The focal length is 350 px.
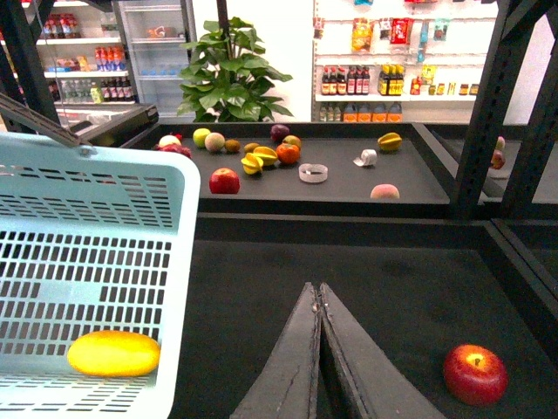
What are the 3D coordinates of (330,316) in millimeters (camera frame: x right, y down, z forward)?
(12, 24, 82)

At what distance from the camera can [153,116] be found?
156.8 centimetres

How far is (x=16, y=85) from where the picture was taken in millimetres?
786

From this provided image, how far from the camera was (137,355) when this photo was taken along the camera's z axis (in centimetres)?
43.6

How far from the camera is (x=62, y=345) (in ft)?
1.593

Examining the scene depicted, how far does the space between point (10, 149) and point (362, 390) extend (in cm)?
45.4

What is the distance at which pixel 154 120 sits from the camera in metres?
1.584

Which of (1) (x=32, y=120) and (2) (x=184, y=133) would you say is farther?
(2) (x=184, y=133)

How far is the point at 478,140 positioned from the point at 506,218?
0.244 metres

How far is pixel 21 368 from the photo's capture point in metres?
0.465

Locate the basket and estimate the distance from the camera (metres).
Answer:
(96, 263), 0.527 metres

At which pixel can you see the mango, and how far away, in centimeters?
(112, 354), 43.1 centimeters

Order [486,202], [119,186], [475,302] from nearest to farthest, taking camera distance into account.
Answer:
[119,186] < [475,302] < [486,202]

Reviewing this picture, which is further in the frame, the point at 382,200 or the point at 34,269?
the point at 382,200

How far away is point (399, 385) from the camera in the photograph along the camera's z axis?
0.062 meters

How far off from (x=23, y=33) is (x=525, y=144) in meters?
1.143

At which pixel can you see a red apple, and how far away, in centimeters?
[474, 373], 49.2 centimeters

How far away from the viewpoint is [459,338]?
1.989 feet

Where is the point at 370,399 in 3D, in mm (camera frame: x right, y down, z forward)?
(16, 32, 59)

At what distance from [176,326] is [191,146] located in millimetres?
1270
